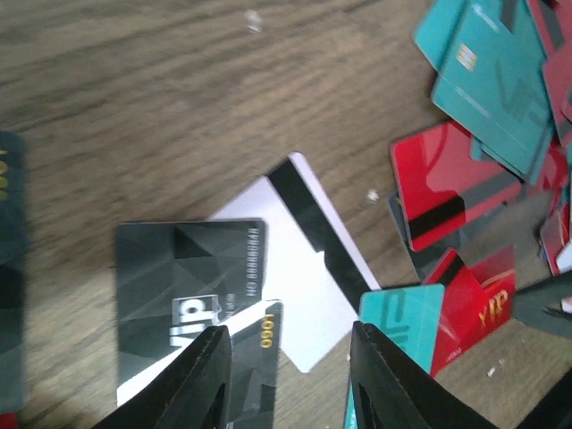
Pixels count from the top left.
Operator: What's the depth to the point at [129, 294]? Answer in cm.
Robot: approx. 11.9 centimeters
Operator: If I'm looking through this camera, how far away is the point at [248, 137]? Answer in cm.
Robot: approx. 12.8 centimeters
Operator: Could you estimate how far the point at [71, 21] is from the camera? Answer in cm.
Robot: approx. 9.9 centimeters
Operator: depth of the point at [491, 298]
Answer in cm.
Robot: approx. 21.2 centimeters
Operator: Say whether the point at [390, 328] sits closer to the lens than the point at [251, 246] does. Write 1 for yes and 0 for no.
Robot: 0
